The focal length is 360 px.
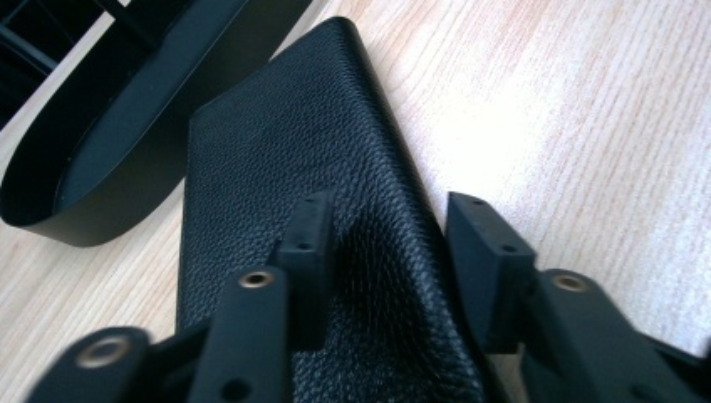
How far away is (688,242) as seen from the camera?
0.286 ft

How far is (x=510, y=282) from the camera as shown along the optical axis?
6.7cm

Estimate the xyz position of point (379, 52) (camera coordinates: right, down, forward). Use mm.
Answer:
(12, -69, 170)

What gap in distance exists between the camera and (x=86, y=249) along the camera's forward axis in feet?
0.685

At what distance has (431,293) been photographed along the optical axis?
8.1cm

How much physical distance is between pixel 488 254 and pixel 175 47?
30.1cm

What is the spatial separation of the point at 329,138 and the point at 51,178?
0.808 feet

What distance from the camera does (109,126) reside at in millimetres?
272

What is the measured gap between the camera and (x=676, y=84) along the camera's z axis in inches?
4.12

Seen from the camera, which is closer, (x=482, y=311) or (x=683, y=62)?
(x=482, y=311)

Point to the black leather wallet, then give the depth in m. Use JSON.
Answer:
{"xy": [311, 160], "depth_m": 0.121}

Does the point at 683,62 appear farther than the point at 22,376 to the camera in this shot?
No

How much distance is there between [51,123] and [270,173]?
0.763 feet

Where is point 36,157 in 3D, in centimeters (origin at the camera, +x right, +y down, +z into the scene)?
(-22.0, -3.0, 25.0)

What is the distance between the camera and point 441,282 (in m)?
0.082

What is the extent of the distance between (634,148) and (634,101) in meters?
0.017

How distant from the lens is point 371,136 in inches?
4.38

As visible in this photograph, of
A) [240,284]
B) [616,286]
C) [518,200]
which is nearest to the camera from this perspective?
[240,284]
